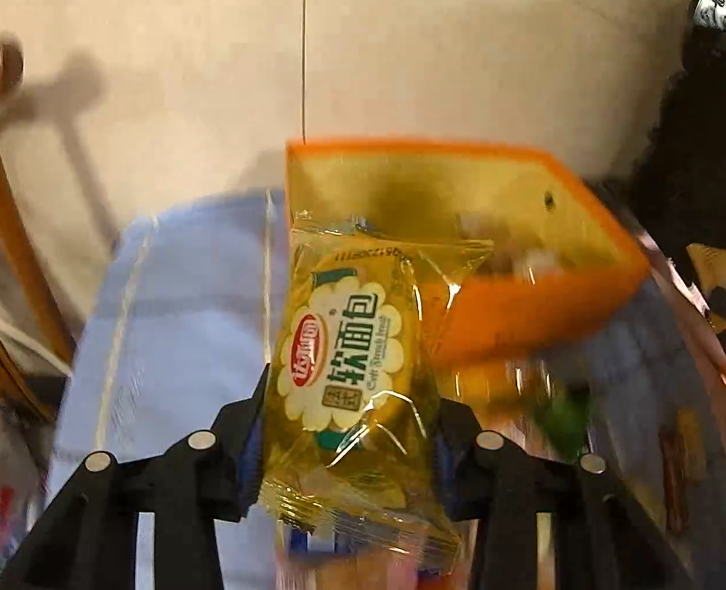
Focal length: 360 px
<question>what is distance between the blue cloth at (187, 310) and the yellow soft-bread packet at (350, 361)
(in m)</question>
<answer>about 0.304 m</answer>
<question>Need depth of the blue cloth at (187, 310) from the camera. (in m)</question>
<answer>about 0.334 m</answer>
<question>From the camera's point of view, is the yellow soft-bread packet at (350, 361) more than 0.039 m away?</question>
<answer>yes</answer>
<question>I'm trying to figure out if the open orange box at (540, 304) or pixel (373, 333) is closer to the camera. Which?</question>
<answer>pixel (373, 333)</answer>
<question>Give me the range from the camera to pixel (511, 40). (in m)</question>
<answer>about 0.300 m</answer>
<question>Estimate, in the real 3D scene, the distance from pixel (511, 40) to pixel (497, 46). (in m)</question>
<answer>about 0.020 m</answer>
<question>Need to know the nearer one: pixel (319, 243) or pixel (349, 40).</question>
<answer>pixel (319, 243)</answer>
